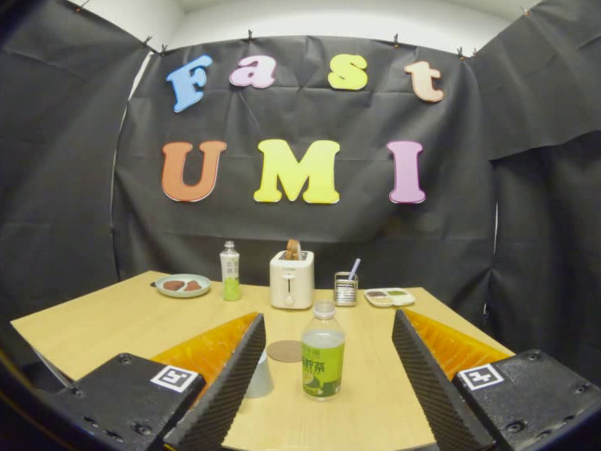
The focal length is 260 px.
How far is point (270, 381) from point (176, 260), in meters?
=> about 0.827 m
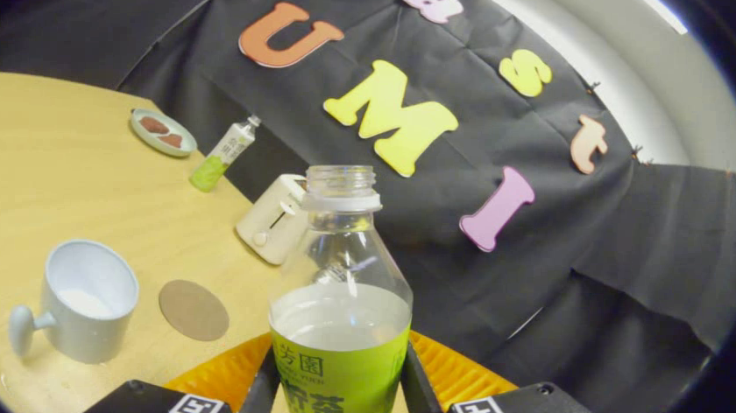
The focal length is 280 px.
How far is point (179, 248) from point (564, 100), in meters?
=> about 1.326 m
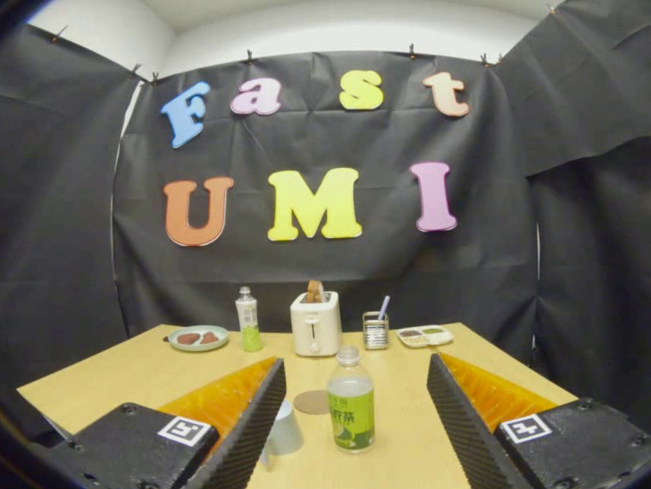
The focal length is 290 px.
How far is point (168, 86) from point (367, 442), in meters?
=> about 1.758 m
